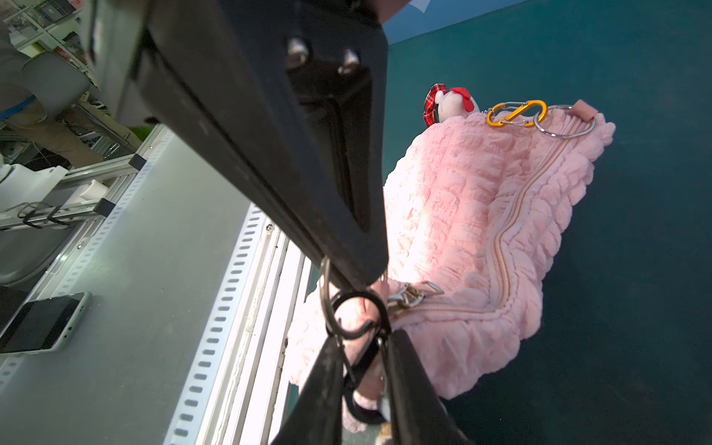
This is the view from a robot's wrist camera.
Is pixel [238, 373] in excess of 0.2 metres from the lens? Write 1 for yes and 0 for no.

1

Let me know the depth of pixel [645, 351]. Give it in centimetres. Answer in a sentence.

Relative to the camera, pixel [645, 351] sits at a depth of 17.8 centimetres.

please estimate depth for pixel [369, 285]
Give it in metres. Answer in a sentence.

Seen from the camera, pixel [369, 285] lies at a depth of 0.072 metres.

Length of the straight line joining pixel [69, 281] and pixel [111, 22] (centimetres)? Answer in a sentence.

The Euclidean distance from pixel [69, 281] to pixel [111, 22] measures 65.8 centimetres.

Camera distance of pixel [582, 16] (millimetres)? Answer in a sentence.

The range from the camera to pixel [582, 16] is 388 millimetres.

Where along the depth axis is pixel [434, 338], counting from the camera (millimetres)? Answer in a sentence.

Pixel [434, 338] sits 110 millimetres from the camera.

